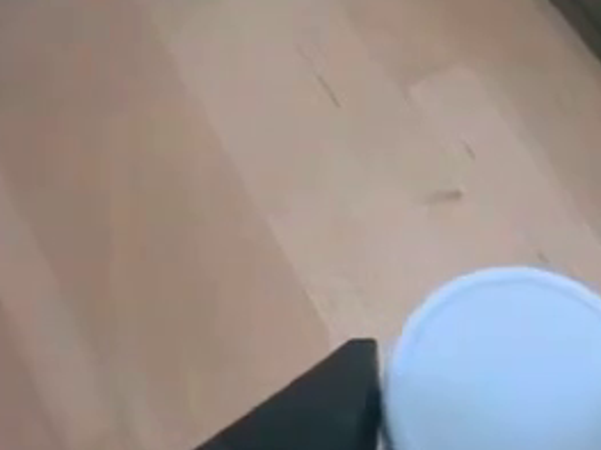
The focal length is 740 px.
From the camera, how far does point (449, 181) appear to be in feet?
0.593

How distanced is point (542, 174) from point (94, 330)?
11.1 centimetres

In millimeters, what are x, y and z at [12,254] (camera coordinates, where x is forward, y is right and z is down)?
(186, -65, 7)

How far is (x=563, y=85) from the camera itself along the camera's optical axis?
0.189 metres

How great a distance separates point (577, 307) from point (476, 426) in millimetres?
21

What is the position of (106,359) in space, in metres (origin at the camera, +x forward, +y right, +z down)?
(0.172, -0.042, 0.030)

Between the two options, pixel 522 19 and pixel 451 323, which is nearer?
pixel 451 323

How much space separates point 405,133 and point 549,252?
47mm

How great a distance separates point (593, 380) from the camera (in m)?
0.088

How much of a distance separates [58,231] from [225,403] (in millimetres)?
58

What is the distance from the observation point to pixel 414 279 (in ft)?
0.560

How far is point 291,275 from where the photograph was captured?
0.574 feet

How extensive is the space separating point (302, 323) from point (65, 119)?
81mm

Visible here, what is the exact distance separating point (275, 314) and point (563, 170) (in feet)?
0.258

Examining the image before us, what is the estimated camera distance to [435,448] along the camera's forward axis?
0.087 metres

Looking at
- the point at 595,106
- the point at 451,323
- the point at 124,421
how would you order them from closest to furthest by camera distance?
the point at 451,323
the point at 124,421
the point at 595,106

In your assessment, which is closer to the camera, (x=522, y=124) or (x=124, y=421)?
(x=124, y=421)

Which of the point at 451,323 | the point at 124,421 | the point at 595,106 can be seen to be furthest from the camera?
the point at 595,106

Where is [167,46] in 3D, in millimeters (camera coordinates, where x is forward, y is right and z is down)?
(207, -33, -46)

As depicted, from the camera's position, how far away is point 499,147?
0.183 m

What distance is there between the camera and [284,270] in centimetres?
17.6

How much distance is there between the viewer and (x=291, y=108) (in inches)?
7.67
